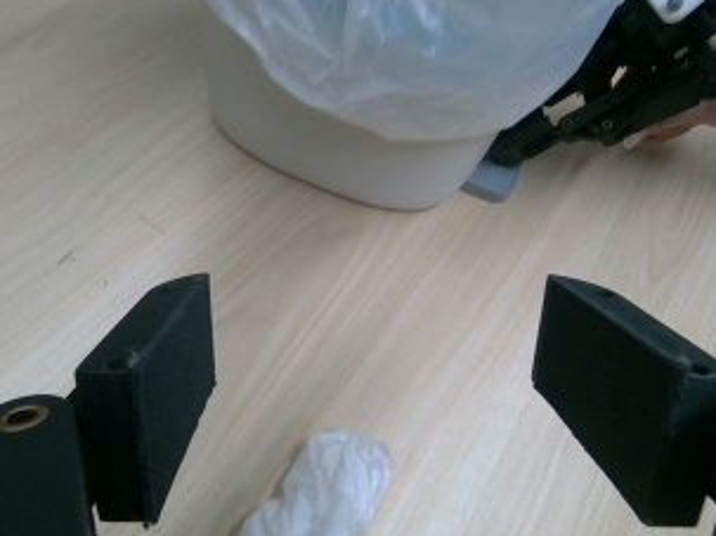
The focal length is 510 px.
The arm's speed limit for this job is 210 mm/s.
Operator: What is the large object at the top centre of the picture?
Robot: It is a pale bin lined with a translucent plastic bag.
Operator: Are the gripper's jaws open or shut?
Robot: The gripper's jaws are open.
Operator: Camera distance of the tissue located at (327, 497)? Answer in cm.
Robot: 21.2 cm
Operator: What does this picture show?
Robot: A robot gripper with two dark jaws is held open over a light wood-grain surface, with a crumpled white tissue-like item near the bottom, a pale bin lined with a plastic bag at the top, and another black mechanical arm at the upper right.
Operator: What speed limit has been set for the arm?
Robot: The arm's speed limit is 210 mm/s.
